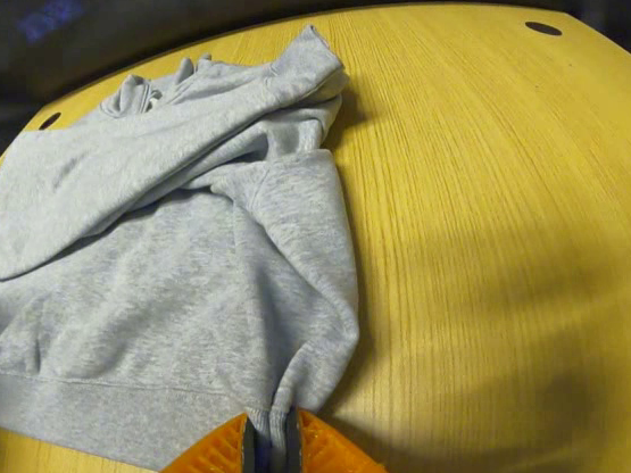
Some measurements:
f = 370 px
Now determine: the surface at (135, 340) or the surface at (514, 149), which is farther from the camera? surface at (514, 149)
Which is further off, the surface at (86, 44) or the surface at (571, 199)? surface at (86, 44)
Give the range difference of the surface at (19, 199) relative to the surface at (130, 165). In cm, please. A rough figure will do. Just the number. 4
Estimate the camera's range to the surface at (193, 335). In cm, please. A rough figure will do. Just the number. 18
